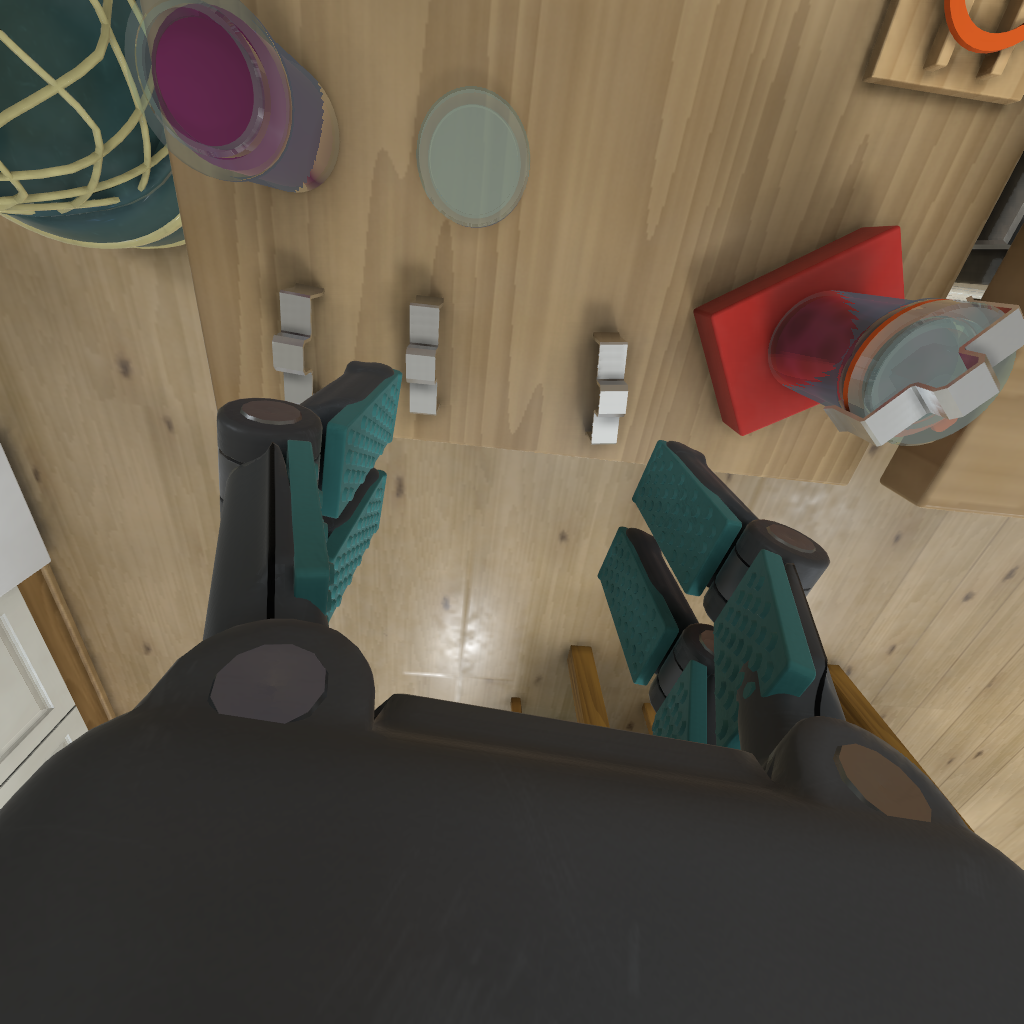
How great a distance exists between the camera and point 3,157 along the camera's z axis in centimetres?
73.2

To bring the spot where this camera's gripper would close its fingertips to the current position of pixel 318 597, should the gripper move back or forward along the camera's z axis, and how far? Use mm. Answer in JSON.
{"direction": "back", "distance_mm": 77}

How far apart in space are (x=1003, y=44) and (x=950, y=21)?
0.029 m

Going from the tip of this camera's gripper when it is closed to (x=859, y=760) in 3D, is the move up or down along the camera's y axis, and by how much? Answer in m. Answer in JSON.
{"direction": "down", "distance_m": 0.026}

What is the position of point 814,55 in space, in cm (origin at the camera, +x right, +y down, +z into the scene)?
(14.9, -22.5, 23.1)

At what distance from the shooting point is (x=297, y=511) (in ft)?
0.193

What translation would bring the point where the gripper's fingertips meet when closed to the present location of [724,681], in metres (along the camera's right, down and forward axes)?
(0.035, 0.029, -0.052)

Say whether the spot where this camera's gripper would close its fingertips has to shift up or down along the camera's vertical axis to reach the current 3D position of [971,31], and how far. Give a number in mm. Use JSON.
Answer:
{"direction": "up", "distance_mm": 217}

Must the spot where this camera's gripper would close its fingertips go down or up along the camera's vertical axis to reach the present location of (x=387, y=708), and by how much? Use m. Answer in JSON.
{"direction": "down", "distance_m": 0.019}

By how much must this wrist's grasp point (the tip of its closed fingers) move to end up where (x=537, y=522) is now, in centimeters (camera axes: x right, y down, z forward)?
(7.3, 3.1, 120.7)

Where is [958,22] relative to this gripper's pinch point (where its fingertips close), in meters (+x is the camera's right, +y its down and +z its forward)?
(0.201, -0.219, 0.082)

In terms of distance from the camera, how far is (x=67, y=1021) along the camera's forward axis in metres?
0.020

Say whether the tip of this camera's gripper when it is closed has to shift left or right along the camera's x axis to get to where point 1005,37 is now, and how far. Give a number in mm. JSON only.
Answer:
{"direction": "right", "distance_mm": 225}

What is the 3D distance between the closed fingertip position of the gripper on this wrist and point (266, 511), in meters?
0.076

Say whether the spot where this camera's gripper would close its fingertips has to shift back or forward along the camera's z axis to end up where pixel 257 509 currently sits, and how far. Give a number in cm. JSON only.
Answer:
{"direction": "back", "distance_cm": 6.7}

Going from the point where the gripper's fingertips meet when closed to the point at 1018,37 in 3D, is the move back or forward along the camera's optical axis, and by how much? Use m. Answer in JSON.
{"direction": "forward", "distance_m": 0.085}

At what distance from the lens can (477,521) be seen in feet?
4.365

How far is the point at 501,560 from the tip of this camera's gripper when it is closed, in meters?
1.278
